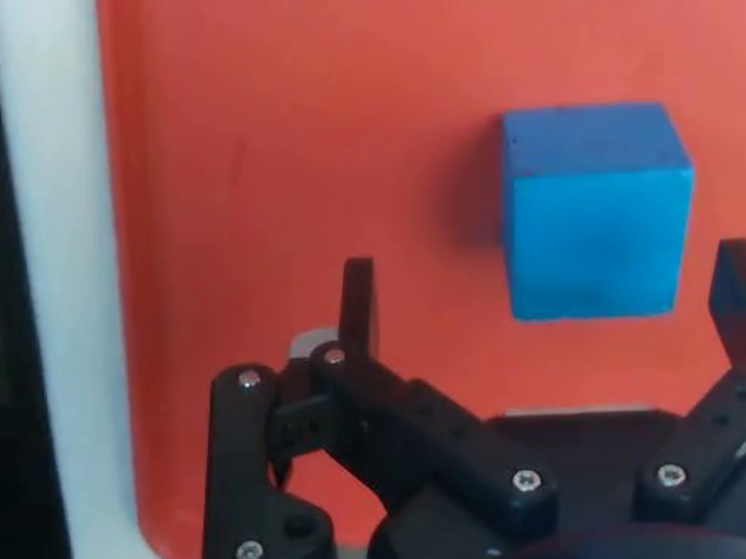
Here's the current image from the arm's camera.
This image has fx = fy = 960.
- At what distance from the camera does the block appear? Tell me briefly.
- It's about 258 mm away.
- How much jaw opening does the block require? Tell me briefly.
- roughly 50 mm
